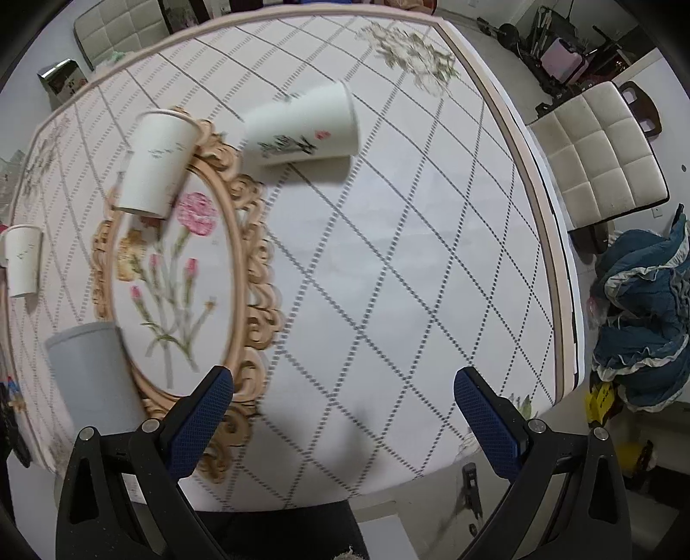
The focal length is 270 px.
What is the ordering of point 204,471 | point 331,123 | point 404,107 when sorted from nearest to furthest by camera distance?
point 331,123
point 204,471
point 404,107

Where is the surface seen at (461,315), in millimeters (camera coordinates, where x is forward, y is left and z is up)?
(237, -114, -22)

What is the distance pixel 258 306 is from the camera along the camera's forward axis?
216 millimetres

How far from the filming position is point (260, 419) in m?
0.210

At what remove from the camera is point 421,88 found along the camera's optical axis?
25.2 cm

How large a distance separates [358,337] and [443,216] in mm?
143

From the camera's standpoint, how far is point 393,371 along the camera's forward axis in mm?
226

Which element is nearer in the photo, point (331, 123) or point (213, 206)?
point (331, 123)

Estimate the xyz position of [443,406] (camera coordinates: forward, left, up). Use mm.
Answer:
(229, -97, -110)

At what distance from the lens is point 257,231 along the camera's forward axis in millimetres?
219

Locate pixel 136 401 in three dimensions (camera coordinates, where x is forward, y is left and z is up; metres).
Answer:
(0.188, 0.203, -0.107)

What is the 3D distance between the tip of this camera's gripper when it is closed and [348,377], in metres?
0.099

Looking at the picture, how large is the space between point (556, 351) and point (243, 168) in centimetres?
41.6

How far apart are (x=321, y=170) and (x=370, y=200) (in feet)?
0.180

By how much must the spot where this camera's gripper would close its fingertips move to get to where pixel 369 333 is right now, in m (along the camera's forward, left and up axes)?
(0.096, -0.022, 0.002)

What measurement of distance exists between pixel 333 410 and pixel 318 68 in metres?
0.378

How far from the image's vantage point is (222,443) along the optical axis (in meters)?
0.203

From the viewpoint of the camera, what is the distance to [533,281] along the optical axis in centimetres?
25.2

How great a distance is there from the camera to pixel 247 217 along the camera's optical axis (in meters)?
0.219

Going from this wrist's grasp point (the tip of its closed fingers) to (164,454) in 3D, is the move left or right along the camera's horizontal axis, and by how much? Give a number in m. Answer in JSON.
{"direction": "left", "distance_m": 0.054}

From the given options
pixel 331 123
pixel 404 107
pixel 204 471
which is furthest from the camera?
pixel 404 107

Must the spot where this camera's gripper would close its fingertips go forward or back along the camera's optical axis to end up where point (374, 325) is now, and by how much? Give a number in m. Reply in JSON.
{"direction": "forward", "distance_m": 0.097}

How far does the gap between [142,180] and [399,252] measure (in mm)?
235

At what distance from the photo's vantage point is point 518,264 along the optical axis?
0.820ft

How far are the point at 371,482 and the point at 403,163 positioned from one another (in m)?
0.322

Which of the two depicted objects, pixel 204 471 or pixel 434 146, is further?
pixel 434 146
